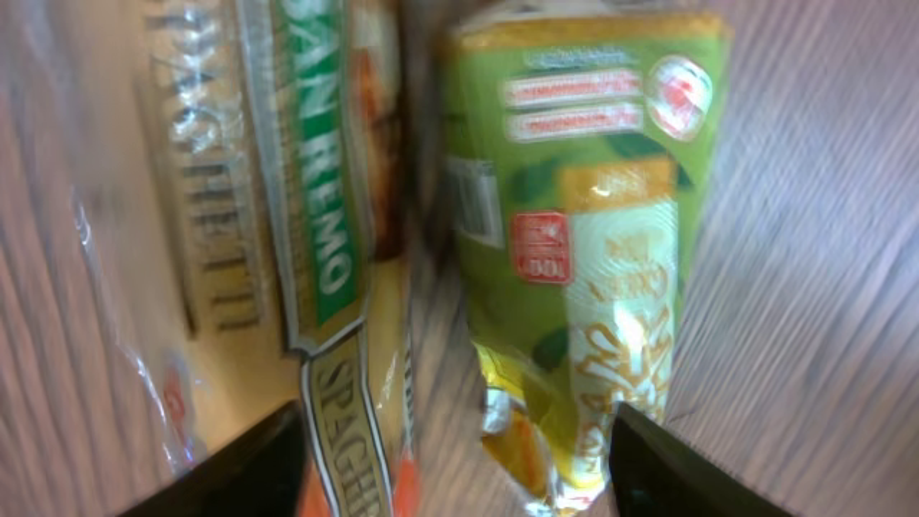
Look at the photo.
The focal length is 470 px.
[request] In the image seen by the wrist camera, must the arm shift upward or downward to aim at the packet seen at x=585, y=86?
[reply] Up
[request] What's the lateral misalignment of the packet seen at x=585, y=86 relative to the jaws, in inches?
[reply] 1.0 inches right
[request] Along the approach axis only, how far from the fingertips to the packet seen at x=585, y=86, in inches?
[reply] Approximately 1.0 inches
